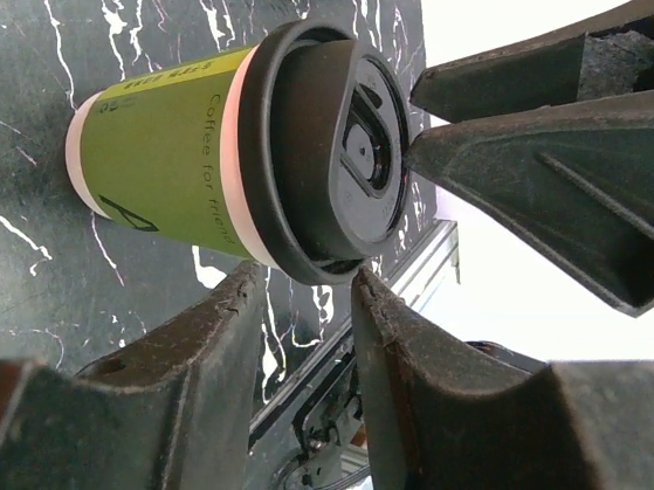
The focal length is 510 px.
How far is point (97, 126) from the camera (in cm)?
19.1
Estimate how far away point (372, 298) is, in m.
0.113
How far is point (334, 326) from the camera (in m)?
0.411
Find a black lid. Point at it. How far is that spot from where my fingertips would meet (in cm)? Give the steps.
Where the fingertips would meet: at (304, 274), depth ≈ 14.9 cm
Black lid: at (323, 116), depth ≈ 14.1 cm
Ahead = object depth - fingertip depth = 14.1 - 14.9 = -0.8 cm
Right of the fingertips ≈ 0.5 cm
Down from the fingertips ≈ -4.5 cm
Straight-line distance = √(ahead² + right² + down²) = √((-0.8)² + 0.5² + (-4.5)²) = 4.6 cm
